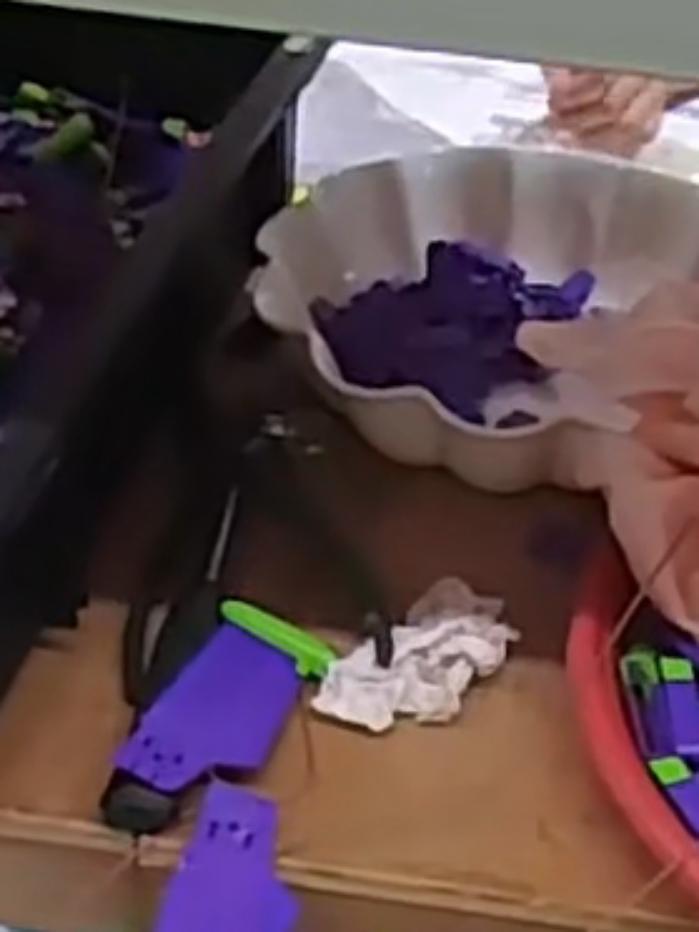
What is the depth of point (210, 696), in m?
0.508
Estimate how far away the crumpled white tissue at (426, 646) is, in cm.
53.6
